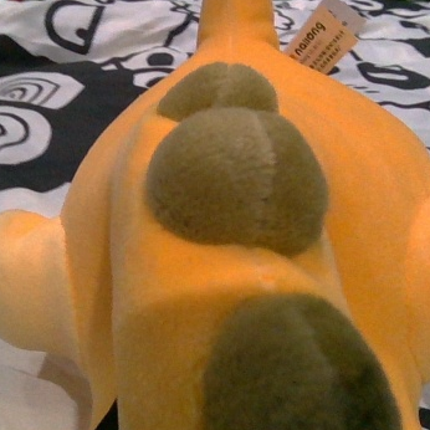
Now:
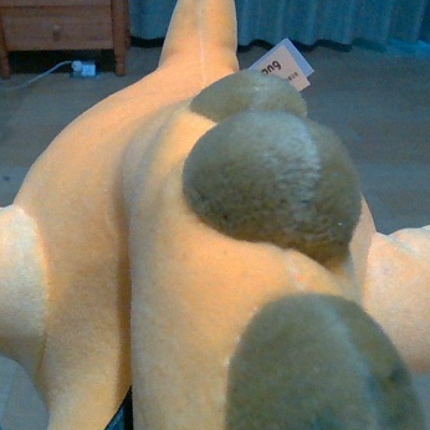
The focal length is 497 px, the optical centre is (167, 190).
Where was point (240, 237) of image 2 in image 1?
moved
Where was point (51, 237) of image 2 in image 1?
moved
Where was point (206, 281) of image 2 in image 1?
moved
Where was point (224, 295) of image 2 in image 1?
moved
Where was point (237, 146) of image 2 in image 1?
moved
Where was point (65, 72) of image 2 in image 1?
hidden
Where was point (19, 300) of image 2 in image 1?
moved
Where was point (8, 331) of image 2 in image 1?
moved
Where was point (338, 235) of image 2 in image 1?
on the gripper
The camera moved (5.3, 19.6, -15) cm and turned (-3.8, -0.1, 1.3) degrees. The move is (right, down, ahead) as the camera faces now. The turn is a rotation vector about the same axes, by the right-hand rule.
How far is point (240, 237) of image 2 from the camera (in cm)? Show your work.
Same point in image 1: it moved, so can't triangulate
Depth ~ 6.6 cm
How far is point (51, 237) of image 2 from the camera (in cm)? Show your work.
Same point in image 1: it moved, so can't triangulate
Depth ~ 12.6 cm
